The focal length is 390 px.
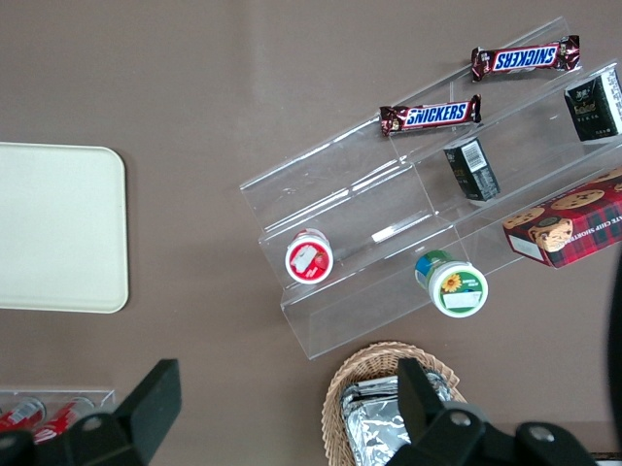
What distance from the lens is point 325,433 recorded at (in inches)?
23.19

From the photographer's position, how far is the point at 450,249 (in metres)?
0.456

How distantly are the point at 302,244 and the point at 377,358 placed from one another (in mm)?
282

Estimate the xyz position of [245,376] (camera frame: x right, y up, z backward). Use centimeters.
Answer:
(-11.5, -23.5, -62.1)

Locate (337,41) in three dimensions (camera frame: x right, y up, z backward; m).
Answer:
(0.029, 0.261, -0.534)

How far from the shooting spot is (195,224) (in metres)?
0.581

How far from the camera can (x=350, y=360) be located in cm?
58.4

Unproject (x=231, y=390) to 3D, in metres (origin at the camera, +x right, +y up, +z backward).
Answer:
(-0.138, -0.260, -0.626)

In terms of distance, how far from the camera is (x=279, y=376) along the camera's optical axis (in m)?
0.620

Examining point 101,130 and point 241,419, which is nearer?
point 101,130

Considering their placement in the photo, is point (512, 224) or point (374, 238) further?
point (374, 238)

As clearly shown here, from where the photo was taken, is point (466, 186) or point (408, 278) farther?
point (408, 278)

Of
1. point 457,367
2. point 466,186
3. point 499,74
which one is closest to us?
point 466,186

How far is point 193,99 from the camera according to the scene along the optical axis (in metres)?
0.551

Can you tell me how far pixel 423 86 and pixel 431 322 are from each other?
13.85 inches

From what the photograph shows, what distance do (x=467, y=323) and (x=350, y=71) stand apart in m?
0.417

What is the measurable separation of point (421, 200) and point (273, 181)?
0.717ft

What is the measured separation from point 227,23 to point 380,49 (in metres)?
0.213

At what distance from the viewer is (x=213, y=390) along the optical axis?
62.7 centimetres

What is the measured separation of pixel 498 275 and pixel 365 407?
0.905 feet

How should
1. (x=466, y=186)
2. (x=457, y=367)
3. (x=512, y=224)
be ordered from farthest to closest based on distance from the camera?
(x=457, y=367) → (x=466, y=186) → (x=512, y=224)

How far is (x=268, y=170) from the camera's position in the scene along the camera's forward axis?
0.562 metres

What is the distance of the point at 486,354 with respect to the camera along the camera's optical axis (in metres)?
0.609
